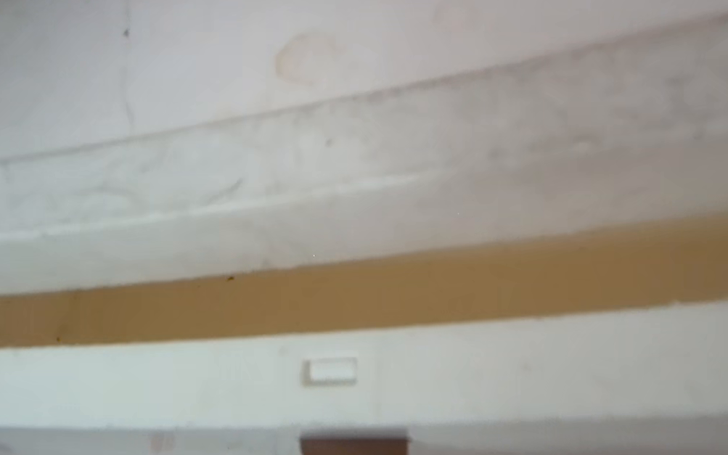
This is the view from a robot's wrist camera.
- Not the pixel distance, the real one: how far is pixel (77,118) from the point located at (137,393)? In centimetres, please. Answer in JSON.
- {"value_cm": 6.2}
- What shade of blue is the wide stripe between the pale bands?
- It isn't blue; it's tan.
- How far apart, point to point, are pixel (88,365) and pixel (141,219)? In centimetres, please. Answer in JSON.
- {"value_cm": 2.9}
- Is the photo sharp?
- No, it's rather blurry.
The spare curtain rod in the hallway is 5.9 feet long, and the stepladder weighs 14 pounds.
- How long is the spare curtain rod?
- 5.9 feet
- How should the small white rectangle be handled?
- Press gently; it may be fixed.
